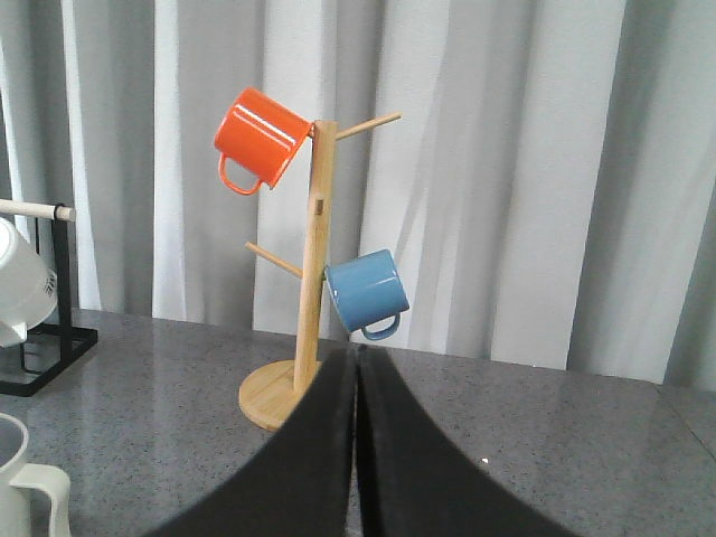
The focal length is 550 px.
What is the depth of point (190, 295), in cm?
72.8
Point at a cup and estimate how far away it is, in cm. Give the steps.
Location: (366, 290)
Edges: (336, 309), (401, 286)
Apparent span = sqrt((401 - 336)^2 + (309 - 286)^2) = 69 px
True span: about 6.7 cm
Distance = focal length * true span / apparent span = 550 * 6.7 / 69 = 53.4 cm
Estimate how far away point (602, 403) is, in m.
0.635
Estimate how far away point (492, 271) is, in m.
0.695
